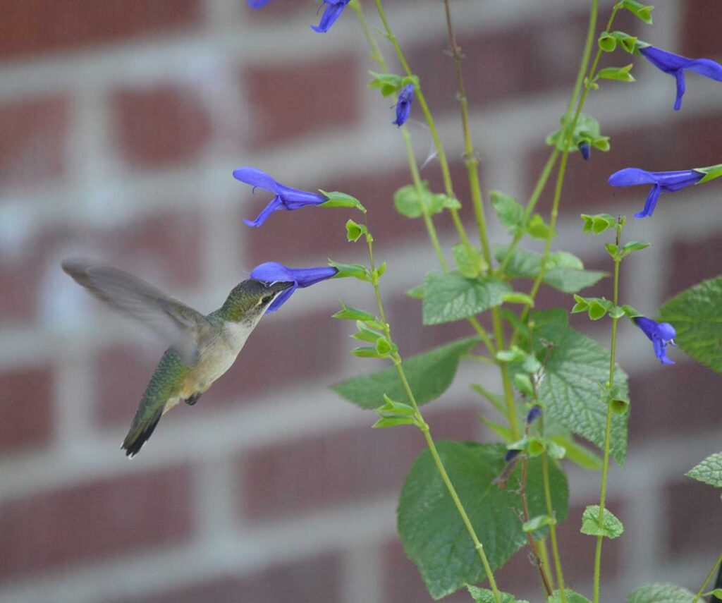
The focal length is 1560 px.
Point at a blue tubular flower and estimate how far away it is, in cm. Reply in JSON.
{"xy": [279, 191], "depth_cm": 57.5}
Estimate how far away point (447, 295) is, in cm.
62.6
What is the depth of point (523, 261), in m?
0.668
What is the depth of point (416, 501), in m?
0.639
